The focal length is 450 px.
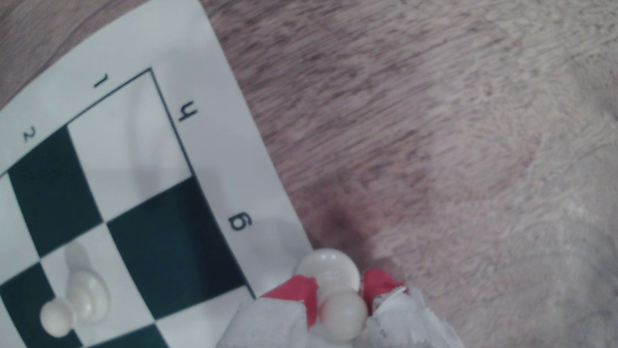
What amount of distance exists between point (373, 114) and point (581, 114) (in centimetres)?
7.7

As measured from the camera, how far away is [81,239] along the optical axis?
5.32 inches

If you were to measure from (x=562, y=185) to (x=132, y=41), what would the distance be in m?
0.152

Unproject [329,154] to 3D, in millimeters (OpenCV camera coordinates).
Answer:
(6, -6, 132)

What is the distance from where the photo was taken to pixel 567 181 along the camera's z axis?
13.1cm

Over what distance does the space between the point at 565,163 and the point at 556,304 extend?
52 millimetres

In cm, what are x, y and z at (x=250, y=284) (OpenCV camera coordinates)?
(-1.8, 3.4, 13.5)

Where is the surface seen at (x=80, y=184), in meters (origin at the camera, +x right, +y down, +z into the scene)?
(-0.078, 0.003, 0.134)

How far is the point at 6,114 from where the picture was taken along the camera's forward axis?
13.2 cm

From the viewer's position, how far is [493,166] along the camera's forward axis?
131 millimetres

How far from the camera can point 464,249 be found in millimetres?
134

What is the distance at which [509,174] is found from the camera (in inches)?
5.16

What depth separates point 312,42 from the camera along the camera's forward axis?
12.9 centimetres

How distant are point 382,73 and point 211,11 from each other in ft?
0.185

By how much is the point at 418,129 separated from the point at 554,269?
72mm

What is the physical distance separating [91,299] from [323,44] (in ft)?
0.366

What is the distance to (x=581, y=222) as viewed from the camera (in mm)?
132

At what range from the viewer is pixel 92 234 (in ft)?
0.442
